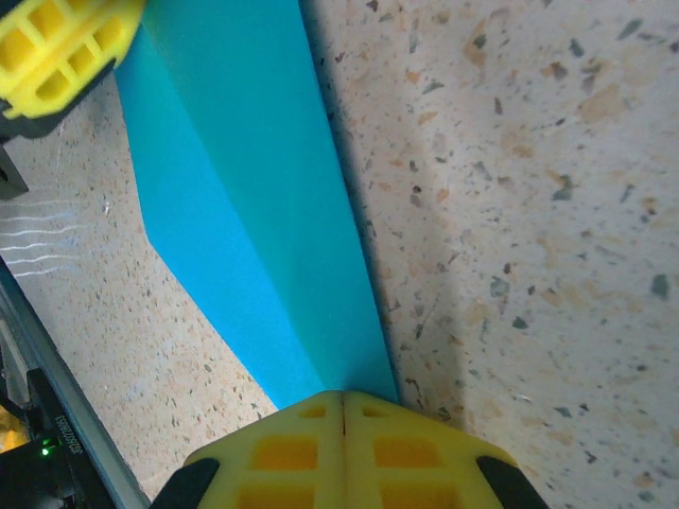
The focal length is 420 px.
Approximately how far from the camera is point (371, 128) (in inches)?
2.69

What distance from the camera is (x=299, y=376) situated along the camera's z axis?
0.10m

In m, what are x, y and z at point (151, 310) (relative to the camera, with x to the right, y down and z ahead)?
(-0.069, 0.019, 0.151)

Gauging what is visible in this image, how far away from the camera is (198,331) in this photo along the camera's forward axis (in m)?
0.13

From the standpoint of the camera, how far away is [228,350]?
12.5 cm

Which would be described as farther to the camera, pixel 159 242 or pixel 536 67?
pixel 159 242

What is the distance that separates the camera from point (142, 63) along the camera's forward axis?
0.13 m

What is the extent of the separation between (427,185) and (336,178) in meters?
0.03

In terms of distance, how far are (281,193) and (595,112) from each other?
6.6 centimetres

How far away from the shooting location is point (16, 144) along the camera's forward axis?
23.9cm

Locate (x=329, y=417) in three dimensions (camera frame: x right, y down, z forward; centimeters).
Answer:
(-0.2, 2.9, 7.6)

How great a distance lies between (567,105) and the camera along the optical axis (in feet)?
0.16

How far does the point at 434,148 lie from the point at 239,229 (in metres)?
0.07

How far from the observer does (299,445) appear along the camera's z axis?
71mm

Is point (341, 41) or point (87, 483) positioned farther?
point (87, 483)

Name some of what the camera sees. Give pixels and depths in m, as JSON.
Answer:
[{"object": "paper", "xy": [245, 203], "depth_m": 0.107}]

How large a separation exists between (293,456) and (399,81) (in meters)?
0.06
